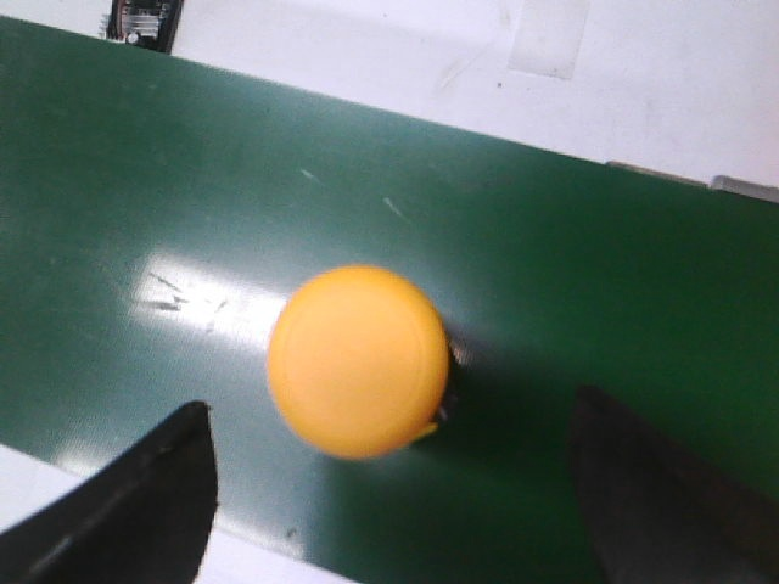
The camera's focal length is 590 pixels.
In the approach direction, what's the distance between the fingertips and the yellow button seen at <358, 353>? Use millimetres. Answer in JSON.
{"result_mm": 9}

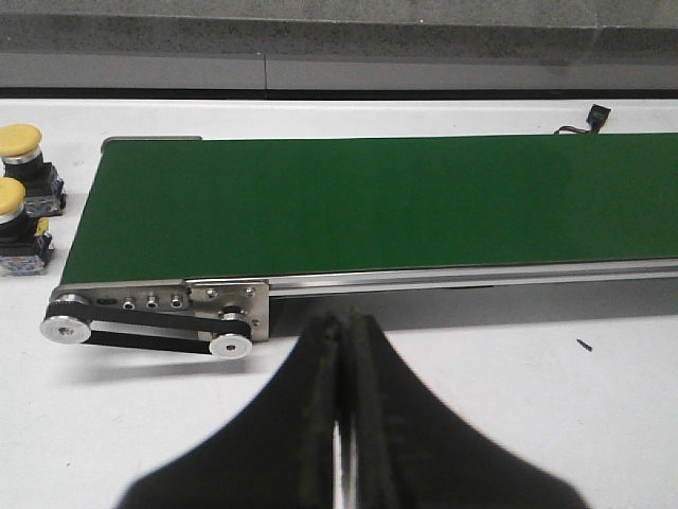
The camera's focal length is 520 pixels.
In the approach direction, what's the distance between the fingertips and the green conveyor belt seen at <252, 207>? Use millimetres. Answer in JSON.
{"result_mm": 274}

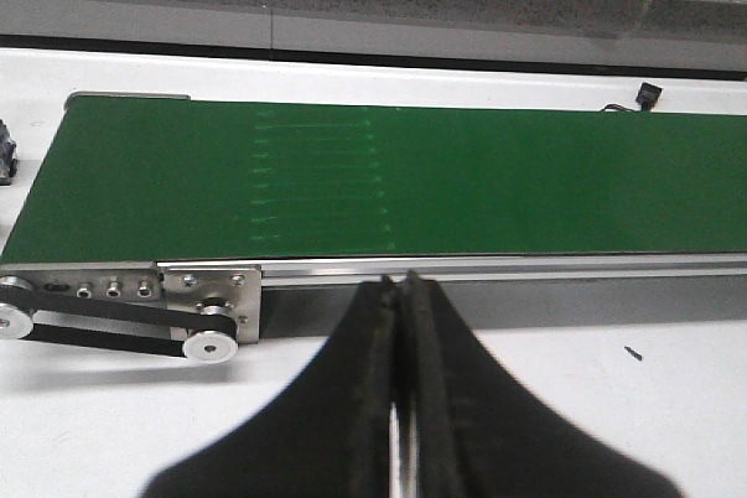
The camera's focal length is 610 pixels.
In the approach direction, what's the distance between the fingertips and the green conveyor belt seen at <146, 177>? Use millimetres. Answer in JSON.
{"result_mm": 251}

